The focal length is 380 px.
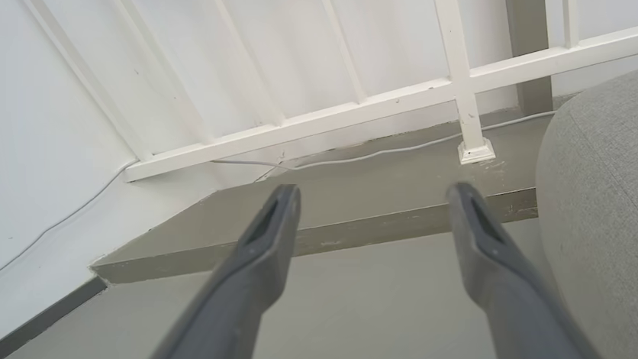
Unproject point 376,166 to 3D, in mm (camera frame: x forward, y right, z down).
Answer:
(894, 140, -31)

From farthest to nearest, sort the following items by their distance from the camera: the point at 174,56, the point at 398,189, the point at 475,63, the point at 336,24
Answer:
the point at 174,56 > the point at 475,63 > the point at 398,189 > the point at 336,24

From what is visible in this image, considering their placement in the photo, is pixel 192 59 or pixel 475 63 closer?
pixel 475 63

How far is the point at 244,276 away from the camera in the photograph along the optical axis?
0.259 ft

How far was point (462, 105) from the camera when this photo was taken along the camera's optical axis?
2.307ft

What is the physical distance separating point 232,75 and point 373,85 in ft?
1.292

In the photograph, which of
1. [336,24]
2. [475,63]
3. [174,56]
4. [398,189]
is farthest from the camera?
[174,56]

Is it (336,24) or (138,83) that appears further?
(138,83)

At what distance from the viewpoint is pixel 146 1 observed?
982 mm

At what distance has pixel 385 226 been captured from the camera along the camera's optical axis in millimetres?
749

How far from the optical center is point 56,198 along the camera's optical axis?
950mm

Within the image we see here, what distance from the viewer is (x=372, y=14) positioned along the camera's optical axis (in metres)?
0.888

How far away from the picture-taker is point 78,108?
2.987 feet

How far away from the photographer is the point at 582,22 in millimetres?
734

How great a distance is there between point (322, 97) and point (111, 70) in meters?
0.515

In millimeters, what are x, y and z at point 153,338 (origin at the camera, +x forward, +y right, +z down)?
(831, -345, 335)

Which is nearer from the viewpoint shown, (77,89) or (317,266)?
(317,266)

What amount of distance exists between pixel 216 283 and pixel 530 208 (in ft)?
2.309

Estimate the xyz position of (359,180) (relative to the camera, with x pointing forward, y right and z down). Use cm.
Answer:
(87.3, 9.5, 0.4)

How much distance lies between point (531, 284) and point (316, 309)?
0.680 m

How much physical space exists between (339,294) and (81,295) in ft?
2.460

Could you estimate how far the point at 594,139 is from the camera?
1.038ft

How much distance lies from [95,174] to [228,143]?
361mm
